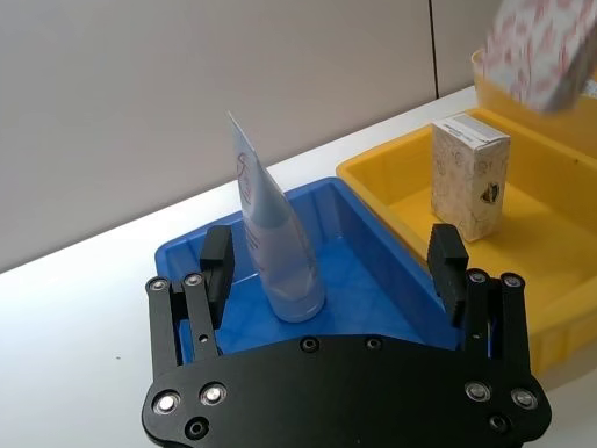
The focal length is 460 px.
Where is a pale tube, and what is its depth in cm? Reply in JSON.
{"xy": [270, 241], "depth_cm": 32.1}
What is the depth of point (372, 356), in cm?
11.9
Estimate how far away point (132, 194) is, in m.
0.54
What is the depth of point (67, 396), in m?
0.36
